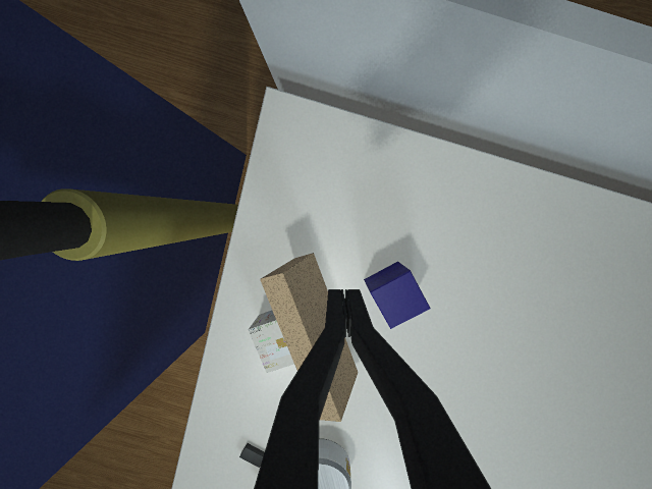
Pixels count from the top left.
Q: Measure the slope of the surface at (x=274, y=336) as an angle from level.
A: 0 degrees
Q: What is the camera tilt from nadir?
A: 8 degrees
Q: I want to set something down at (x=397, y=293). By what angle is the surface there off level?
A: 0 degrees
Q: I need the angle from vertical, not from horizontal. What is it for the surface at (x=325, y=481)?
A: 90 degrees
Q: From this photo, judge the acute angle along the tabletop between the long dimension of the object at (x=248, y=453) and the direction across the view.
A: 30 degrees
